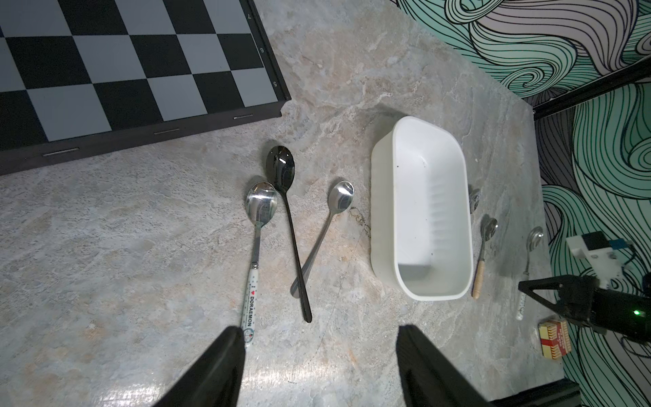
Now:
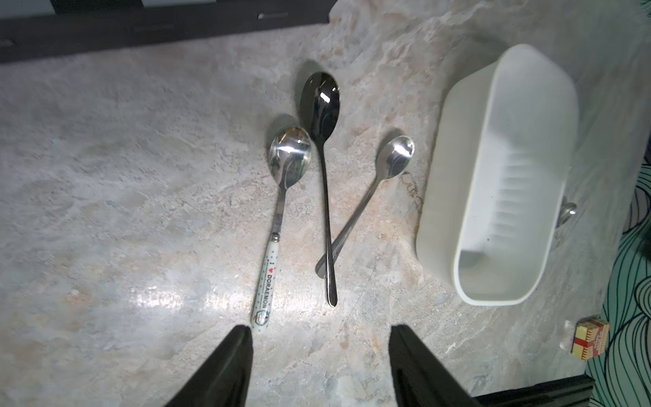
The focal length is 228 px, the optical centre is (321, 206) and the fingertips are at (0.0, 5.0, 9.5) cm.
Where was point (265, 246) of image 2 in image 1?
[247, 274]
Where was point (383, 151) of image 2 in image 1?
[331, 193]
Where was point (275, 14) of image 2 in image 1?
[244, 116]
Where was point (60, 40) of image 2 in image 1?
[107, 144]
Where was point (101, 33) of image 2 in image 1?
[133, 138]
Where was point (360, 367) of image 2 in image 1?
[343, 384]
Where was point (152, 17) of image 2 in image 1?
[166, 126]
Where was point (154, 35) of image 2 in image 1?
[166, 135]
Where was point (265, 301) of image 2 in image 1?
[250, 320]
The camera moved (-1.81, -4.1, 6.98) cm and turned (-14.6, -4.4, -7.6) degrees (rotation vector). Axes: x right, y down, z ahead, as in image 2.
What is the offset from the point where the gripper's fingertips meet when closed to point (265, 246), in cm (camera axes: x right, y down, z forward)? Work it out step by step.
In image 1: (247, 274)
Lens distortion: small, but non-square pixels can throw off triangulation
Depth by eye ≈ 21.3 cm
Right of the camera ≈ -5.2 cm
Down from the camera ≈ 3.5 cm
Offset = (right, down, depth) - fingertips = (-5.2, 3.5, 21.3) - (0.0, 5.0, 9.5) = (-5.2, -1.5, 11.8) cm
Between the fingers? no
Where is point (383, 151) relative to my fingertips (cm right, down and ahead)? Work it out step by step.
In image 1: (331, 193)
Lens distortion: small
With the camera's turn undone = (331, 193) rotated by (14.6, 4.4, 7.6) degrees = (355, 135)
Shift in x = 355 - 383 = -28 px
Pixels from centre = 355 - 321 = 34 px
Depth = (focal length · move right - pixels from centre · move ahead) / shift = (228 · (-1.81) - 34 · 6.98) / (-28) = (-412.68 - 237.32) / (-28) = -650 / (-28) = 23.2 cm
Right of the camera ≈ 6.3 cm
Down from the camera ≈ -5.3 cm
Offset = (right, down, depth) - fingertips = (6.3, -5.3, 23.2) - (0.0, 5.0, 9.5) = (6.3, -10.3, 13.7) cm
Between the fingers? no
